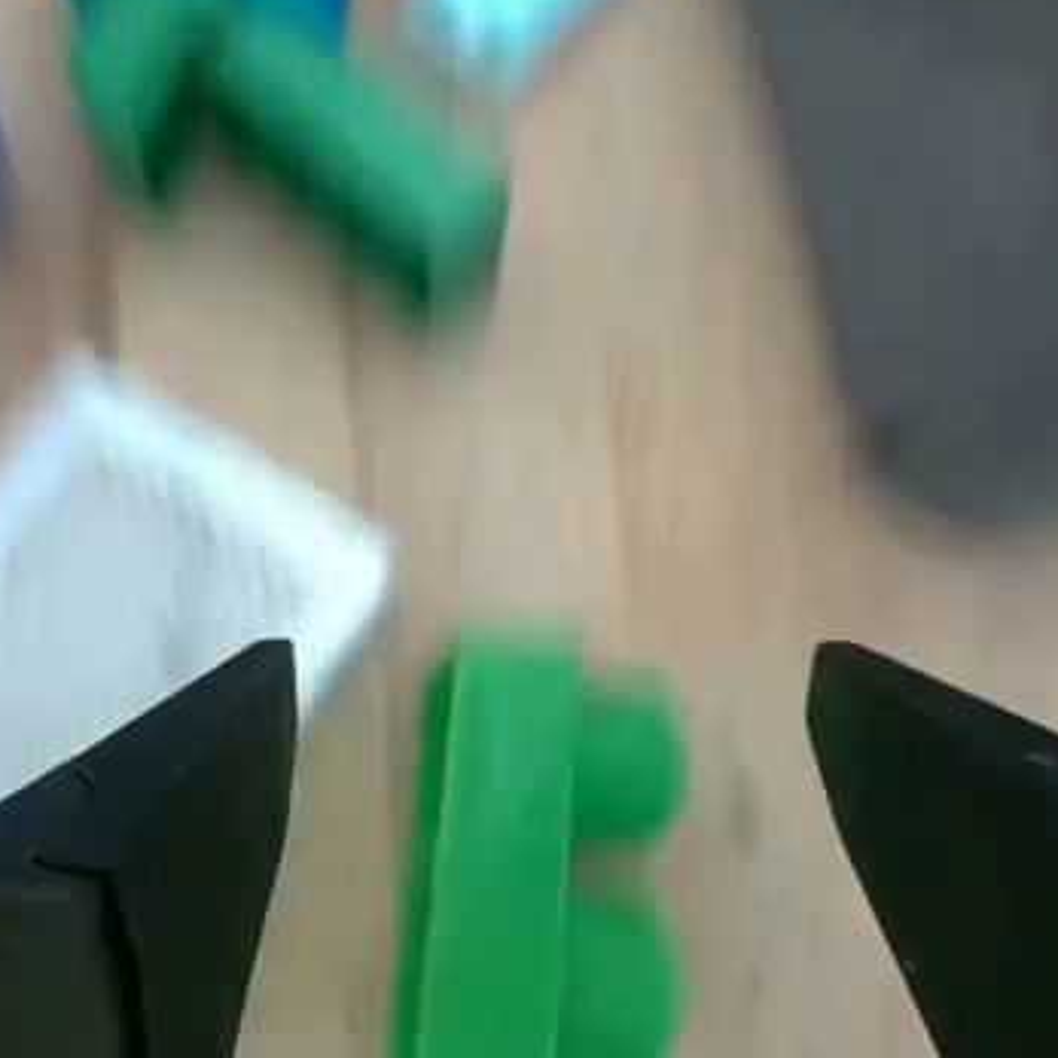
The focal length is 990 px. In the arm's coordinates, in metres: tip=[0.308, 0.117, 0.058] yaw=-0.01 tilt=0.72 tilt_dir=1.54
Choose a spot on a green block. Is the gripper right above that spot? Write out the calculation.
Green block: pixel (535, 830)
Spot straight below the gripper: (539, 720)
Gap right in the image ≈ -0.001 m
Gap up in the image ≈ -0.015 m
Image right, in the arm's axes = (cos(yaw), sin(yaw)) = (cos(-0.01), sin(-0.01)) = (1.000, -0.010)
Image up, in the arm's axes = (-sin(yaw), cos(yaw)) = (0.010, 1.000)
Move = gap right × image right + gap up × image up = -0.001 × (1.000, -0.010) + (-0.015) × (0.010, 1.000) = (-0.001, -0.015) m
Goal = tip + move = (0.308, 0.117) + (-0.001, -0.015) = (0.307, 0.102) m
Distance to move = √((-0.001)² + (-0.015)²) = 0.015 m
Lined up (within 0.02 m)? 0.015 < 0.02, so yes
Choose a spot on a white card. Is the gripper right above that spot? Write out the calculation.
White card: pixel (50, 647)
Spot straight below the gripper: (539, 720)
Gap right in the image ≈ -0.073 m
Gap up in the image ≈ 0.011 m
Image right, in the arm's axes = (cos(yaw), sin(yaw)) = (cos(-0.01), sin(-0.01)) = (1.000, -0.010)
Image up, in the arm's axes = (-sin(yaw), cos(yaw)) = (0.010, 1.000)
Move = gap right × image right + gap up × image up = -0.073 × (1.000, -0.010) + 0.011 × (0.010, 1.000) = (-0.073, 0.012) m
Goal = tip + move = (0.308, 0.117) + (-0.073, 0.012) = (0.235, 0.129) m
Distance to move = √((-0.073)² + 0.012²) = 0.074 m
Lined up (within 0.02 m)? 0.074 ≥ 0.02, so no
